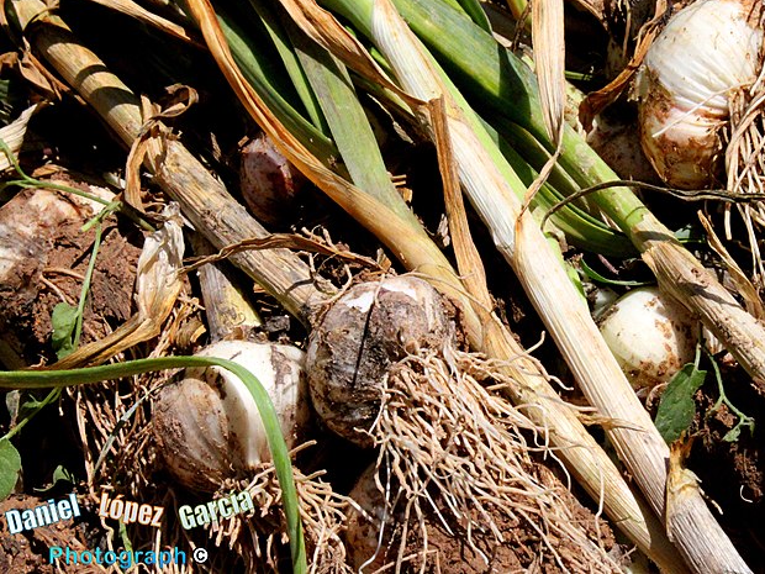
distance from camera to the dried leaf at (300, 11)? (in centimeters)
about 51 cm

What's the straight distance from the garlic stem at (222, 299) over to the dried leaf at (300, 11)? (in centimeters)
about 12 cm

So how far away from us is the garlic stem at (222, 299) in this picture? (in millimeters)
about 516 mm

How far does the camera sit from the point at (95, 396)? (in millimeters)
about 511 mm

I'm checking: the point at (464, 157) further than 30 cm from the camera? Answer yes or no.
yes

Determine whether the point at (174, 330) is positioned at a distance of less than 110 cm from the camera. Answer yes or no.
yes

